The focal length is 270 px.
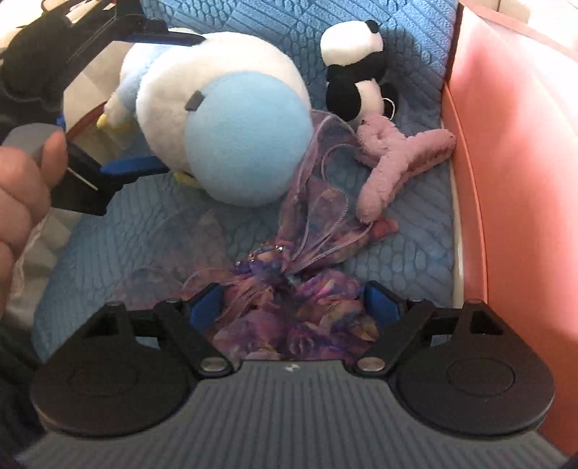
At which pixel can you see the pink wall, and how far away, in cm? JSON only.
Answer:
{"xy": [513, 180], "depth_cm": 8.8}

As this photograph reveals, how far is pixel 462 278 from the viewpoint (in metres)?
0.13

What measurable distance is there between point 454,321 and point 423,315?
0.043 ft

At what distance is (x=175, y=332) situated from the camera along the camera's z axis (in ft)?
0.23

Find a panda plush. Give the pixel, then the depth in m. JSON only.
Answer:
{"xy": [356, 69], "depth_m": 0.159}

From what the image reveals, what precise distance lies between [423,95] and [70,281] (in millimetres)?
385

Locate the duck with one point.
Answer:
(224, 115)

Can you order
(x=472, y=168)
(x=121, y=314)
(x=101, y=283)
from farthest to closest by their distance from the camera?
(x=101, y=283)
(x=472, y=168)
(x=121, y=314)

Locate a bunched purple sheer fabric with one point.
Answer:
(289, 310)

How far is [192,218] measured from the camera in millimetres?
215

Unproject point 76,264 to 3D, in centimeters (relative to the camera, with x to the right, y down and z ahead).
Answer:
(-22.6, 4.0, 21.6)

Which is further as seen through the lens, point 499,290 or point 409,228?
point 409,228

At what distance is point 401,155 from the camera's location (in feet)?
0.49

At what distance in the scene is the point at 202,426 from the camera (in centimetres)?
3.7

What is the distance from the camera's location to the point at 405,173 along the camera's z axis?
15.9 cm

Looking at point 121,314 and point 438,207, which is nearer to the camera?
point 121,314

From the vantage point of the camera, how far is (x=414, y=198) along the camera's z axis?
16.5cm

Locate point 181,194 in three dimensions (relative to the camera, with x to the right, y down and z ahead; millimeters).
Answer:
(-99, -30, 231)

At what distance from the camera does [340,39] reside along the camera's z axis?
15.8 centimetres

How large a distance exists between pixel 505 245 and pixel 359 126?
12.0cm

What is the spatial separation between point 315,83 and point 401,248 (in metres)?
0.17
